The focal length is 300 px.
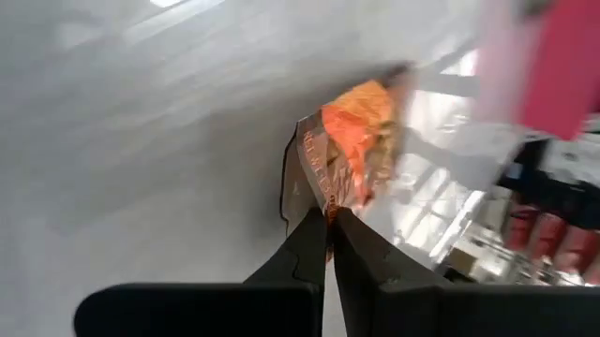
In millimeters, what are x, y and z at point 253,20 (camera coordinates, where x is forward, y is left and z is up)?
(99, 16, 49)

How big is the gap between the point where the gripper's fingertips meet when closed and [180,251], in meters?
0.06

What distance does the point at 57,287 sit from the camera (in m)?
0.09

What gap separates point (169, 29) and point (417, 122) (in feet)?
0.56

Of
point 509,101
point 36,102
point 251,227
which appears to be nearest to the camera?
point 36,102

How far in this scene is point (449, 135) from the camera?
0.856ft

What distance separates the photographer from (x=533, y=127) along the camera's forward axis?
0.41 metres

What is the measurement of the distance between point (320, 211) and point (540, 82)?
427 millimetres

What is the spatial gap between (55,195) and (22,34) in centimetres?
3.8

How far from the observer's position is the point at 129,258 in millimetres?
97

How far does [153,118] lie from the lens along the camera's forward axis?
0.09m

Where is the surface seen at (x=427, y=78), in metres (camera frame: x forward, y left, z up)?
(0.195, -0.081, 0.060)

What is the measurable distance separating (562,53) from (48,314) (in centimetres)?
49.1

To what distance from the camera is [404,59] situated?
0.17 metres

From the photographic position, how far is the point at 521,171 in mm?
668

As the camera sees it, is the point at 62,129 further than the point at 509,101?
No

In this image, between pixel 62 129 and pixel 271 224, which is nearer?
pixel 62 129

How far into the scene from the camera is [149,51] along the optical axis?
0.265 ft

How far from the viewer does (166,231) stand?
4.06 inches

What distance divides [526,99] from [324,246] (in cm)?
45.7

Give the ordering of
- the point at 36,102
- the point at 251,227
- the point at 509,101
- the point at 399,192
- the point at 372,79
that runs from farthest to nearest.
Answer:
1. the point at 509,101
2. the point at 399,192
3. the point at 372,79
4. the point at 251,227
5. the point at 36,102

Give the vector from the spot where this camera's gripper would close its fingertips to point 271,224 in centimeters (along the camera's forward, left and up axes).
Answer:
(3.0, 2.4, -0.5)

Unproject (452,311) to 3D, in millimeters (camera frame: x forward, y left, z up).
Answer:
(36, -18, -17)

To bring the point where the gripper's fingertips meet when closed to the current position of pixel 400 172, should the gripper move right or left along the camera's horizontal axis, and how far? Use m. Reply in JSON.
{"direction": "right", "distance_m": 0.060}

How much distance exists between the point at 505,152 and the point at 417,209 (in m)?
0.28

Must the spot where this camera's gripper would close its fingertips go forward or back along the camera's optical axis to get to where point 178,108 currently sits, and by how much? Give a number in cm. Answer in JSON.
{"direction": "back", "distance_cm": 1.8}

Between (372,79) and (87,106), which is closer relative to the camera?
(87,106)
